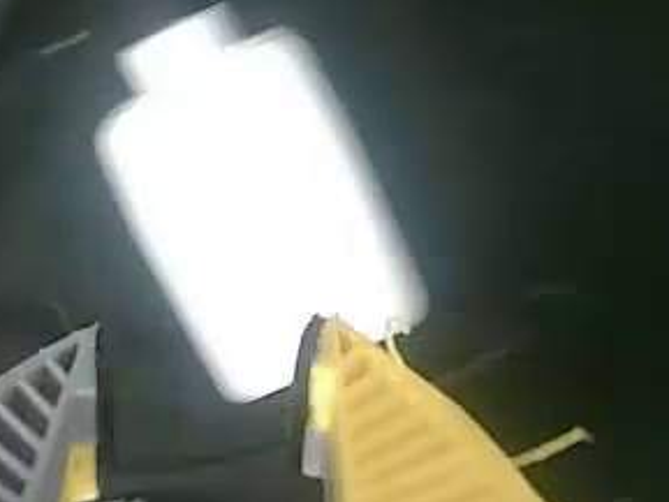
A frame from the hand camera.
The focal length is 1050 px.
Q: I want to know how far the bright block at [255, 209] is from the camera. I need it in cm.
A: ~16.7cm
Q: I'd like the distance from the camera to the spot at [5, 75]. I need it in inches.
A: ~6.1in
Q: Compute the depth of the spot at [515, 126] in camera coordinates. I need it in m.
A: ~0.167m
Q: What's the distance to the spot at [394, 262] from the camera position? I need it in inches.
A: ~6.8in
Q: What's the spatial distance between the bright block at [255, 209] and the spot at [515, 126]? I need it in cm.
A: ~4.2cm
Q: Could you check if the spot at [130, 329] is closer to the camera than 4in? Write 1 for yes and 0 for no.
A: 0
